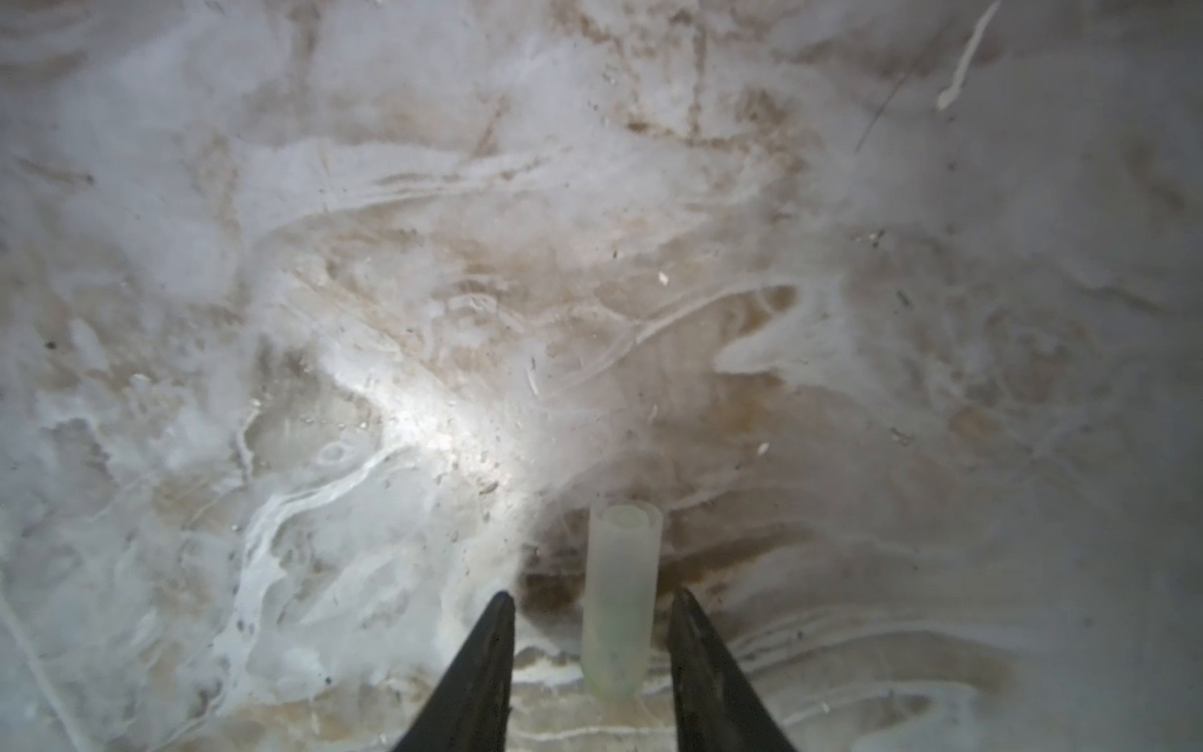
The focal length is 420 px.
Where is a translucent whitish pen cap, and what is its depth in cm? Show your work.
Position in the image: (624, 526)
Opposite edges: (613, 701), (627, 502)
Span in pixels = sqrt((627 - 613)^2 + (701 - 502)^2) = 199 px
Real span ≈ 4.7 cm
Depth = focal length * real span / span in pixels = 420 * 4.7 / 199 = 9.9 cm
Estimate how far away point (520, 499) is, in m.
0.10
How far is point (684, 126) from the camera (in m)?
0.08
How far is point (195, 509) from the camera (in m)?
0.11
